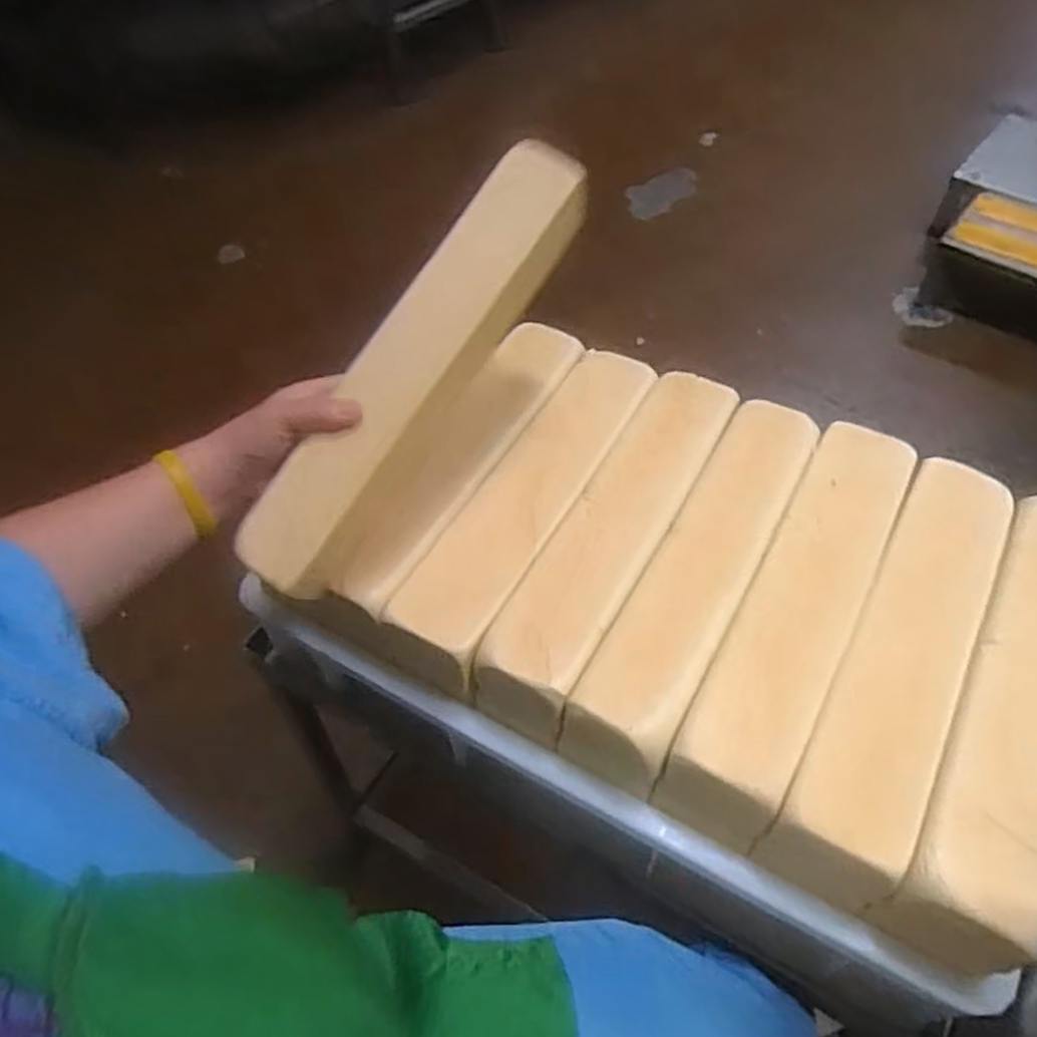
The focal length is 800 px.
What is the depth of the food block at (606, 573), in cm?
66.6
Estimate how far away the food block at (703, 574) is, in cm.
64.6
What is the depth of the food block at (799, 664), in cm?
61.8
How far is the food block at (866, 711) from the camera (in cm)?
59.2
